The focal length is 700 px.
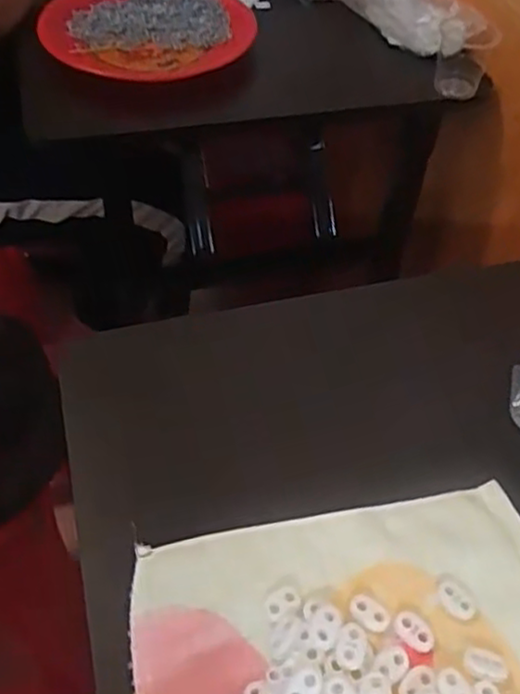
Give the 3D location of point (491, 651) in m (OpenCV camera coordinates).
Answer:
(0.119, 0.156, 0.371)

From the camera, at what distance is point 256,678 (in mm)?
362

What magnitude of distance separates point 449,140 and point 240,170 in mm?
281

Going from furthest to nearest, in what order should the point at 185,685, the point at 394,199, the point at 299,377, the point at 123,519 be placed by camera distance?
the point at 394,199 > the point at 123,519 > the point at 299,377 > the point at 185,685

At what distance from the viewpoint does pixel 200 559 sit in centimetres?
40.3

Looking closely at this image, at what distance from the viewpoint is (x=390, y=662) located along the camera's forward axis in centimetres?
36.3

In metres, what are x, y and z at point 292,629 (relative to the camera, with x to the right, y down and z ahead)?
(0.017, 0.145, 0.370)

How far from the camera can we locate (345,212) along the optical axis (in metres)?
1.02

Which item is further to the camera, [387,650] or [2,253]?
[2,253]

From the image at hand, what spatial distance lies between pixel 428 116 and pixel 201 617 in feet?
2.06

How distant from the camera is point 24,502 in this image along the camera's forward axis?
0.72 m

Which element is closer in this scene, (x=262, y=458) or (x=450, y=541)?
(x=450, y=541)

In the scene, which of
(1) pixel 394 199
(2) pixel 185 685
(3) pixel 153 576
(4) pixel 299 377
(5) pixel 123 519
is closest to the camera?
(2) pixel 185 685

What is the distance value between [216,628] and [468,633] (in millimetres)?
133

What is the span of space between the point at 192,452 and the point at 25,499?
0.17 metres

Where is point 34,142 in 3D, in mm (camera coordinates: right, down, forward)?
(-279, -253, 863)

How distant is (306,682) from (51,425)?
0.46 meters

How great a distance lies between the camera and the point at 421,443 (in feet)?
2.35

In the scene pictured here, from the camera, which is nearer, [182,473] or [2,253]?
[182,473]

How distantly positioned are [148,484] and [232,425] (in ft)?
0.39

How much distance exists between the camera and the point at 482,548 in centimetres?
41.5

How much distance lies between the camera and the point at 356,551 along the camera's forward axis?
1.332 ft

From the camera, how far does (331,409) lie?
709 millimetres
